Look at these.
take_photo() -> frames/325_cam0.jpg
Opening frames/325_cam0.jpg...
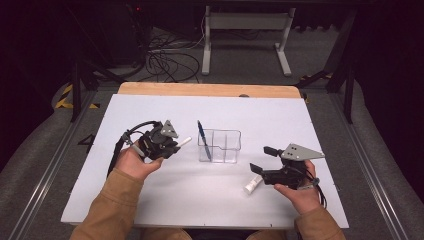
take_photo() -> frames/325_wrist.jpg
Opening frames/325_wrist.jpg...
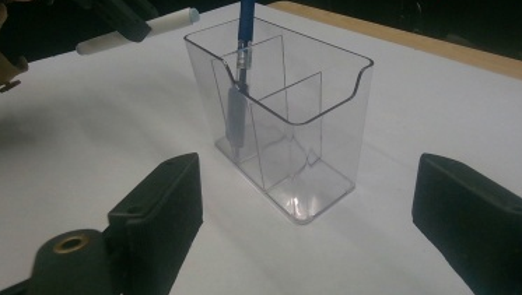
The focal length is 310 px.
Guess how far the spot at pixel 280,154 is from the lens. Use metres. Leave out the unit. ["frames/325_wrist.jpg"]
0.179

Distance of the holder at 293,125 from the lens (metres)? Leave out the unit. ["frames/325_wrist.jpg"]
0.153

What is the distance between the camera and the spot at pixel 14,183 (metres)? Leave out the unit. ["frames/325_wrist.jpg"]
0.274

